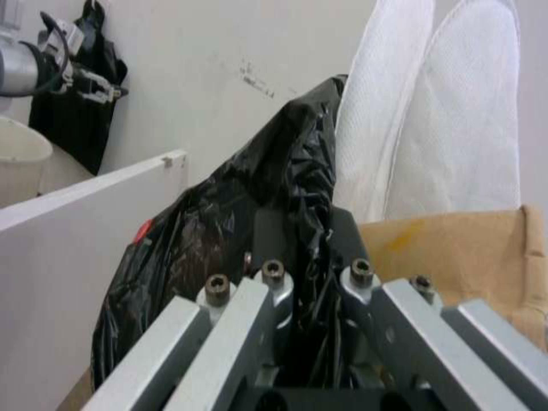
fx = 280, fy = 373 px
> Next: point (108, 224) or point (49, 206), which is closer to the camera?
point (49, 206)
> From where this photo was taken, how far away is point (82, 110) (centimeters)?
Estimated at 86.1 centimetres.
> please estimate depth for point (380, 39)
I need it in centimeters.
I'd estimate 12.8 centimetres.
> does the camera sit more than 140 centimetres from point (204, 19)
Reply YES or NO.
NO
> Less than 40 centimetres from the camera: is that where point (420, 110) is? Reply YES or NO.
YES
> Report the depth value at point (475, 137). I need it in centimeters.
It's roughly 17.1 centimetres from the lens.
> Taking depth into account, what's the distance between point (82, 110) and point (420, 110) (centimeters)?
That's roughly 99.4 centimetres.
